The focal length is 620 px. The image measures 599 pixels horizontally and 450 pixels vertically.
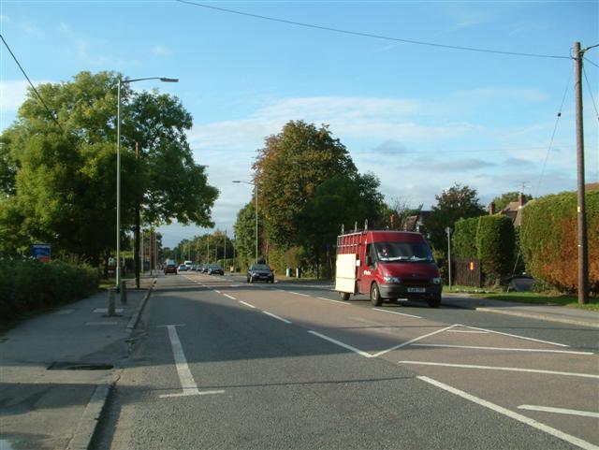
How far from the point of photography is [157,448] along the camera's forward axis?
556cm

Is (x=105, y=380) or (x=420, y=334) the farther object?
(x=420, y=334)

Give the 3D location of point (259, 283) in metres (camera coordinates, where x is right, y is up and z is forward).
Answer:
(-2.85, -4.22, 44.12)

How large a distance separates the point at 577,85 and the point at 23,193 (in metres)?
28.7

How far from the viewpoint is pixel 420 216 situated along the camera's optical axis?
68062mm

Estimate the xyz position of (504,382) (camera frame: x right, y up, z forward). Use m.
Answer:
(2.69, -2.06, 8.06)

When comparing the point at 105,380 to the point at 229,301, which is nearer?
the point at 105,380

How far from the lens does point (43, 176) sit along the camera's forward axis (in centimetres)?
3288

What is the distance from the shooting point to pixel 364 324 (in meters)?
15.2

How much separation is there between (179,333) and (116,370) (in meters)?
4.72

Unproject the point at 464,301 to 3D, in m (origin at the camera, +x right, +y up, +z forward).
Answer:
(6.22, -2.89, 23.17)

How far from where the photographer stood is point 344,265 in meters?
24.9

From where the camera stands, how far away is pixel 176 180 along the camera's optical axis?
4478 cm

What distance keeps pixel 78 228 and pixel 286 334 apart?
23969 mm

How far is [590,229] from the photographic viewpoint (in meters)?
21.7

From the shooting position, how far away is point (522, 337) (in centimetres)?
1282

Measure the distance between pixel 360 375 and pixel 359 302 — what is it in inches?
587

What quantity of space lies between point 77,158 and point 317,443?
103 ft

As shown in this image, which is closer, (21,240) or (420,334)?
(420,334)

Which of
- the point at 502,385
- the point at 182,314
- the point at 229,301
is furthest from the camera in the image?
the point at 229,301

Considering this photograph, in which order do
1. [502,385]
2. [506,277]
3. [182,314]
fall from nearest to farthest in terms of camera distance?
[502,385], [182,314], [506,277]

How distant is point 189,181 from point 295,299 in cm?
2260

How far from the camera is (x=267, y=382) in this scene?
8242 mm
